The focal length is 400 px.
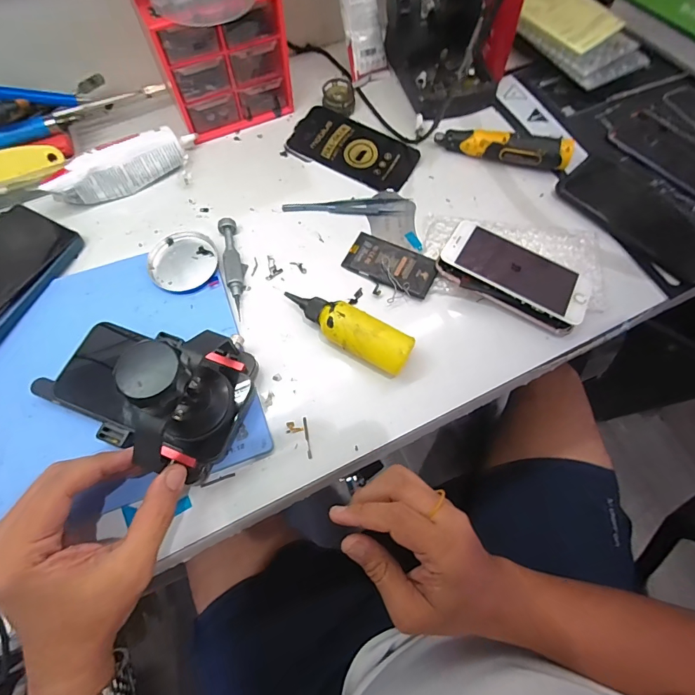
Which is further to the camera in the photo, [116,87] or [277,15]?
[116,87]

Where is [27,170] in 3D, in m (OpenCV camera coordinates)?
(-0.319, -0.176, 0.396)

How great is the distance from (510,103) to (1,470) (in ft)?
2.074

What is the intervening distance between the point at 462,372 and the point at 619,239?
0.713ft

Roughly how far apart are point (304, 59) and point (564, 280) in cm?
42.5

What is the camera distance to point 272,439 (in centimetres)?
32.8

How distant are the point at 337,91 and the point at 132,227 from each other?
279 millimetres

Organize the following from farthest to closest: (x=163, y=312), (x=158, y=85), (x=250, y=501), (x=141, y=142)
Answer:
1. (x=158, y=85)
2. (x=141, y=142)
3. (x=163, y=312)
4. (x=250, y=501)

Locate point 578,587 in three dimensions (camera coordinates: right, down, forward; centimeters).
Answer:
(18.6, 19.3, 32.0)

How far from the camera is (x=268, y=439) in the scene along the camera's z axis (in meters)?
0.325

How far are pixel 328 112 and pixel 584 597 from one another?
538 mm

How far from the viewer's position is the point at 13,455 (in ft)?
1.023

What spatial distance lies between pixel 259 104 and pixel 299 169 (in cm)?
10.7

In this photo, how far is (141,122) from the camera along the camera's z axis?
44.6cm

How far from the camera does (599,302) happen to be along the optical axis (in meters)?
0.373

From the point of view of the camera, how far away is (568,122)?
472 mm

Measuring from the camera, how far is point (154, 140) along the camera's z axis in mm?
404

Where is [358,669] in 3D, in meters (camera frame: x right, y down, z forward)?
(0.010, 0.309, 0.381)

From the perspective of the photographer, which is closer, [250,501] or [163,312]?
[250,501]

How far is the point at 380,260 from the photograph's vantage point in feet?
1.262

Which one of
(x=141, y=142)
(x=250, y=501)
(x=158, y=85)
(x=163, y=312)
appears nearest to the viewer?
(x=250, y=501)

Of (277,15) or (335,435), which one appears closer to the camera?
(335,435)

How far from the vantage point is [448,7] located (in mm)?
418
